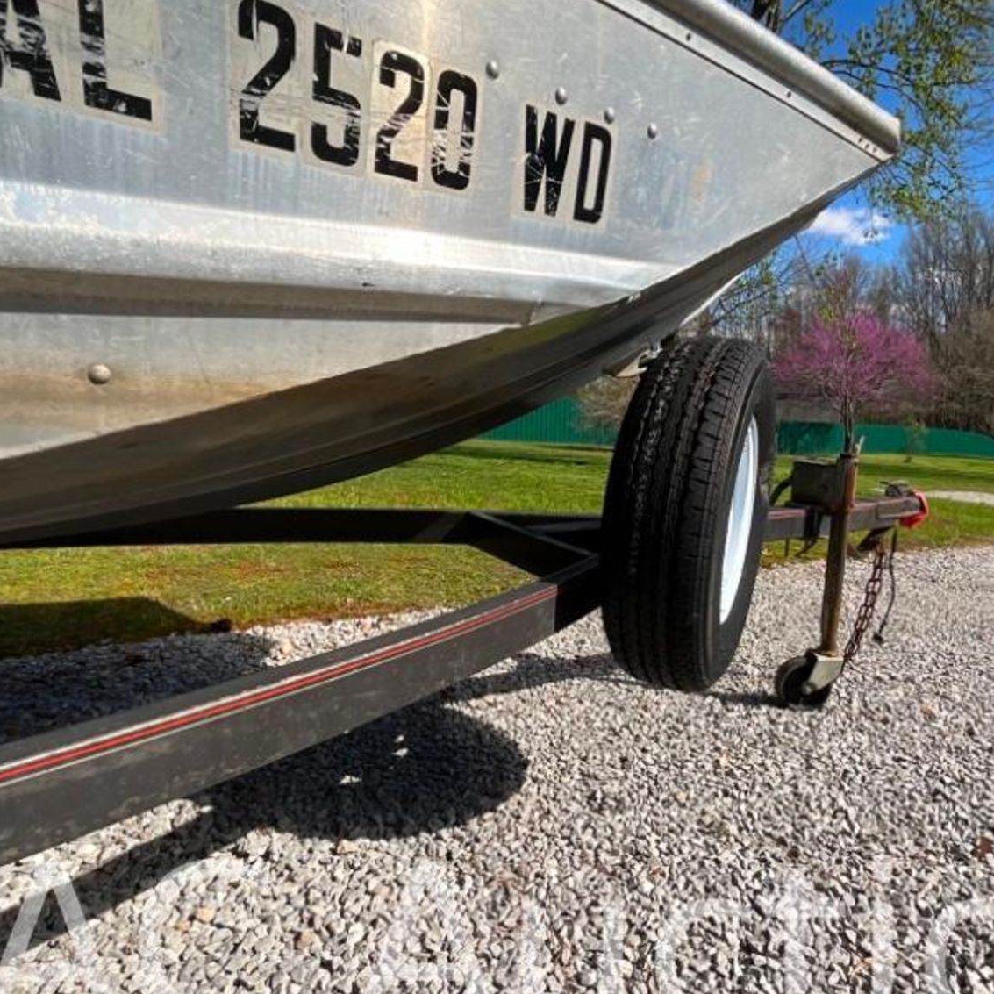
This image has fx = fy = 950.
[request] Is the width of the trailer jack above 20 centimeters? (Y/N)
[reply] N
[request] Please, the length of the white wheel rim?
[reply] Roughly 38 centimeters
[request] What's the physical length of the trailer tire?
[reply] Roughly 55 centimeters
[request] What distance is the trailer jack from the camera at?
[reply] Roughly 206 centimeters
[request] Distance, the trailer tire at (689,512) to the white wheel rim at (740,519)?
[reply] Roughly 38 centimeters
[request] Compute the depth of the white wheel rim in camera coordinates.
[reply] Roughly 181 centimeters
